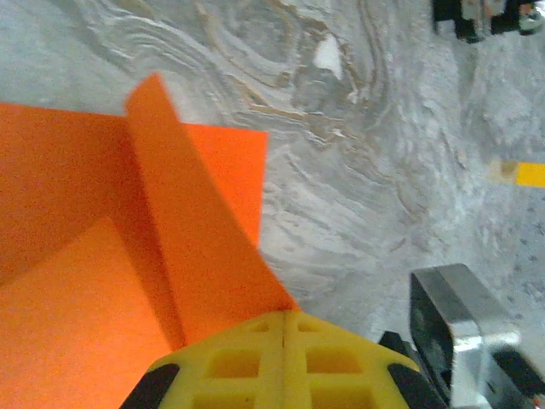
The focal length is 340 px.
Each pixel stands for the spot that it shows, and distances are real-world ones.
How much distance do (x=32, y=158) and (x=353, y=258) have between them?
0.172 m

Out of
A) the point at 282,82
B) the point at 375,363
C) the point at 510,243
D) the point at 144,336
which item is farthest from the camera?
the point at 510,243

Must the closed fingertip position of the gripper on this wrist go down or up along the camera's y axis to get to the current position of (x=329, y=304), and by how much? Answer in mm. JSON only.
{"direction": "down", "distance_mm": 24}

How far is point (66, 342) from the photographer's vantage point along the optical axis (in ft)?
0.315

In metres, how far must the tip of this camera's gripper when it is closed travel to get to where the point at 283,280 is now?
0.073

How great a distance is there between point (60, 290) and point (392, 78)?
0.198 metres

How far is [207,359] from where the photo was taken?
6.7 centimetres

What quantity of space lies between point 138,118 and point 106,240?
3.7cm

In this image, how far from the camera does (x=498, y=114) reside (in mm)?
363

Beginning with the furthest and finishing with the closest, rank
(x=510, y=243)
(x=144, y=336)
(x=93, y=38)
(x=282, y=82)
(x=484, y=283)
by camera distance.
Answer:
(x=510, y=243) → (x=484, y=283) → (x=282, y=82) → (x=144, y=336) → (x=93, y=38)

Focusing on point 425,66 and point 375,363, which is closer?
point 375,363

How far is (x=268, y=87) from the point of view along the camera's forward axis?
13.8 cm

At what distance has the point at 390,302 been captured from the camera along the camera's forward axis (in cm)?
25.7

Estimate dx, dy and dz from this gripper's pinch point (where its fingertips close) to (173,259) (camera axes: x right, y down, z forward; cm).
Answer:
(-3.3, -1.8, 1.0)

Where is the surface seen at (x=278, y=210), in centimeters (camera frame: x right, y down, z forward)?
(0.1, 0.3, 15.5)

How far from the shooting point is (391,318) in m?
0.263

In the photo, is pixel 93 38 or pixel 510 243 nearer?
pixel 93 38

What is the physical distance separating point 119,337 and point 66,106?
0.236 ft

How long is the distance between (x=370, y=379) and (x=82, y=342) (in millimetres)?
85

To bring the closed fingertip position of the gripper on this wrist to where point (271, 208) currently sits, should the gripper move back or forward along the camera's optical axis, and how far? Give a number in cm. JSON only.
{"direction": "forward", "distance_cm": 5.8}

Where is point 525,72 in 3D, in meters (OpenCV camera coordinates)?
(0.310, -0.164, 0.411)

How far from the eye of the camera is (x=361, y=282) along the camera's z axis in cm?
21.9

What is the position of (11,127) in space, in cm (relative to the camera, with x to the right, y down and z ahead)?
(-6.4, -1.9, 7.9)

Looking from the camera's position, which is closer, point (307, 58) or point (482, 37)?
point (307, 58)

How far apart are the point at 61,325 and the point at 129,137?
0.188 ft

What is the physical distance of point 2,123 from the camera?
0.257ft

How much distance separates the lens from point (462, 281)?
0.134 meters
